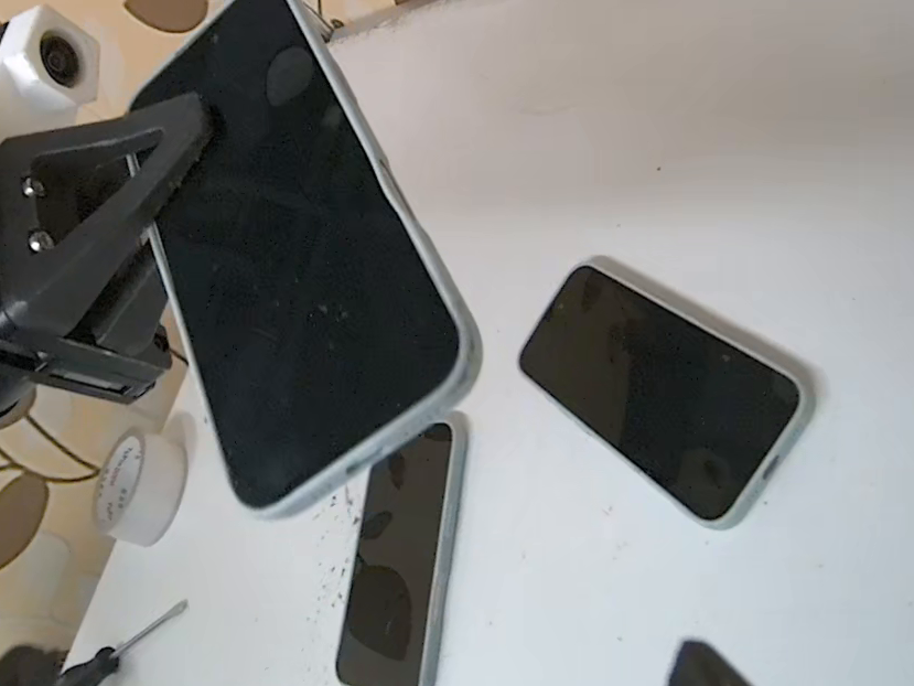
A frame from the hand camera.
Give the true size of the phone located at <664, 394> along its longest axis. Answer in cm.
14.5
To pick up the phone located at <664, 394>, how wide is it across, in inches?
3.0
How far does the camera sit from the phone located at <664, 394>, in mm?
362
